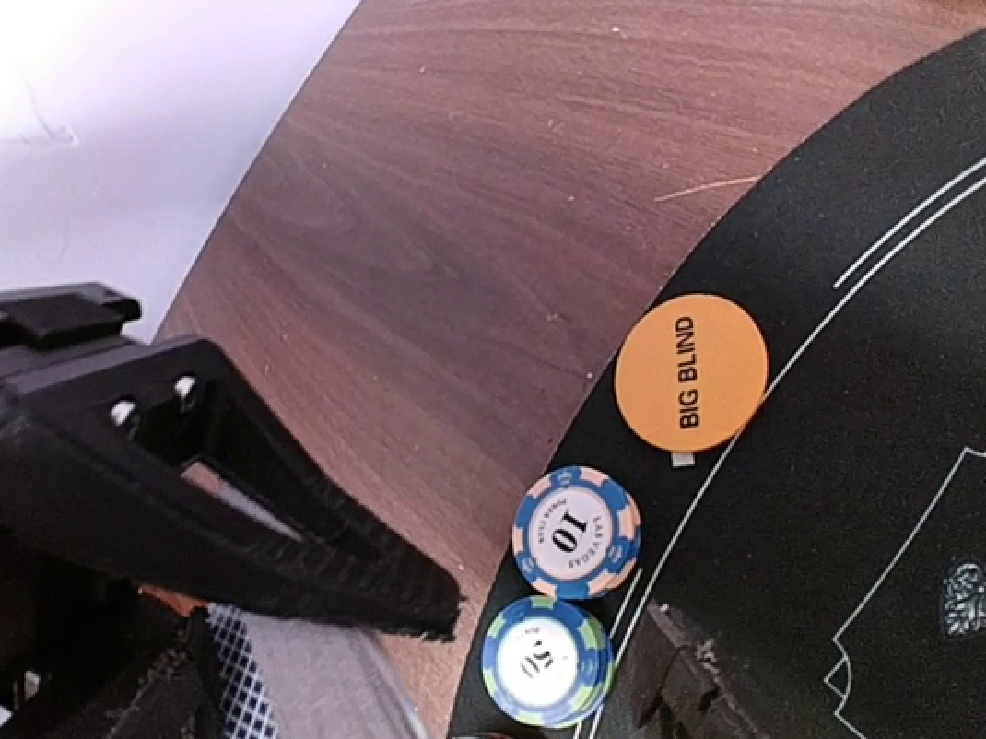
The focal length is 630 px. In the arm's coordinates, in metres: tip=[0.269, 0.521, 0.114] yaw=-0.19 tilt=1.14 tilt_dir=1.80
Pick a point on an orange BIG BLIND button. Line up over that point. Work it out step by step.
Orange BIG BLIND button: at (692, 367)
Where the gripper would land: (430, 653)
Gap right in the image ≈ 0.027 m
Gap up in the image ≈ 0.076 m
Image right, in the arm's axes = (cos(yaw), sin(yaw)) = (cos(-0.19), sin(-0.19)) = (0.982, -0.189)
Image up, in the arm's axes = (-sin(yaw), cos(yaw)) = (0.189, 0.982)
Move = gap right × image right + gap up × image up = 0.027 × (0.982, -0.189) + 0.076 × (0.189, 0.982) = (0.041, 0.070) m
Goal = tip + move = (0.269, 0.521) + (0.041, 0.070) = (0.310, 0.591) m
Length of the move = √(0.041² + 0.070²) = 0.081 m
Already lined up (within 0.02 m)? 0.081 ≥ 0.02, so no
